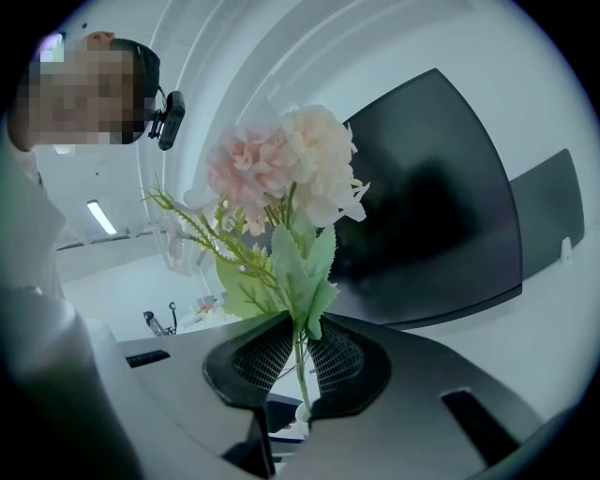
extra depth of the spot at 367,200 over the spot at 405,183 (centimetres): 3.6
extra depth of the spot at 185,138 over the spot at 408,301 (centimetres): 51.7
extra depth of the spot at 217,308 over the spot at 322,267 (centimetres): 100.4
